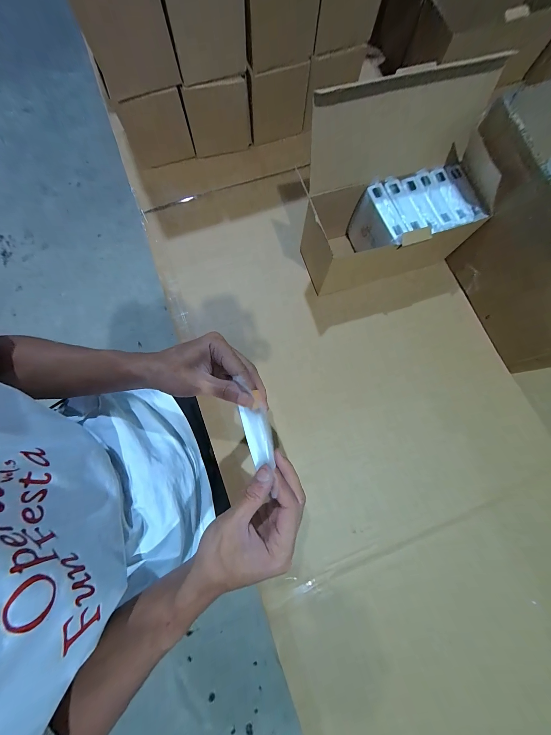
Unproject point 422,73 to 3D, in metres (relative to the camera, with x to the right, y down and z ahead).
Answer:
(0.143, -0.287, 0.243)

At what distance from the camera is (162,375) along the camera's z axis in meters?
0.254

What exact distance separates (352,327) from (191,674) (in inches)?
56.02

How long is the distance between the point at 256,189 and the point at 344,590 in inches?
24.33

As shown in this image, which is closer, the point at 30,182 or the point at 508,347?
the point at 508,347

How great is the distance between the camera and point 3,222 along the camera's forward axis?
4.187 feet

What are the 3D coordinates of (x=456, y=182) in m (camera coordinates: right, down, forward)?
(0.240, -0.244, 0.330)

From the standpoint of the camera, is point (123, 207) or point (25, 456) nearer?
point (25, 456)

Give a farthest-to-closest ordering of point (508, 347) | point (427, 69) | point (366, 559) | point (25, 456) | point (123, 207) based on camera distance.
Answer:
point (123, 207), point (508, 347), point (366, 559), point (427, 69), point (25, 456)

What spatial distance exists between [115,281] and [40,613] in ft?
4.524

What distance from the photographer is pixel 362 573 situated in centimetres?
31.8

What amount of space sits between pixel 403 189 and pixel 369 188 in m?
0.045

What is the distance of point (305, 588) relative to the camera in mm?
307

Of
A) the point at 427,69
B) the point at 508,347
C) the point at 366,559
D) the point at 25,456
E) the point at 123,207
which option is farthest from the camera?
the point at 123,207

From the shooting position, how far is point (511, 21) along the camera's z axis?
378 mm

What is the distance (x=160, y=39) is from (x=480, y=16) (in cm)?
55.6

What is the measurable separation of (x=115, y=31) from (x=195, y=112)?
11.1cm

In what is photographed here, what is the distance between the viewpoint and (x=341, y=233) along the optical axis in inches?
15.63

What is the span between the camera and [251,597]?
958 millimetres

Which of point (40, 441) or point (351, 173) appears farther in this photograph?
point (351, 173)

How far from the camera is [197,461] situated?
16.81 inches

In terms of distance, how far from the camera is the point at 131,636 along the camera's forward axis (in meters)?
0.247

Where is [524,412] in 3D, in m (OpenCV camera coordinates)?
(0.357, 0.064, 0.357)
